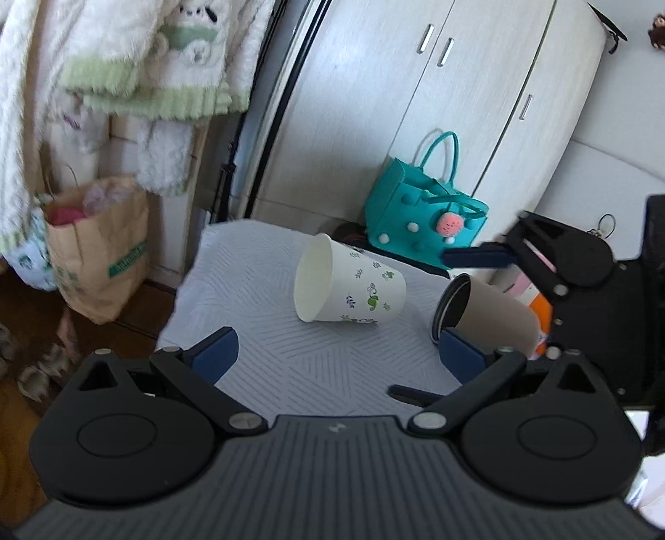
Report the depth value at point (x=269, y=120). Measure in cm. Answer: about 71.5 centimetres
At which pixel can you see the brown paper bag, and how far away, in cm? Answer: (x=96, y=258), 60.5 centimetres
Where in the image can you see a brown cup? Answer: (x=487, y=317)
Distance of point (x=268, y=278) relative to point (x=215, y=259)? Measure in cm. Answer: about 5.1 centimetres
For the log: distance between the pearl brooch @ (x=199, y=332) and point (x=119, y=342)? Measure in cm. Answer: I'd need a view that shows the pearl brooch, and this one doesn't.
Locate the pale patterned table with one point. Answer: (x=256, y=292)
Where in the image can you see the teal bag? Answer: (x=424, y=224)
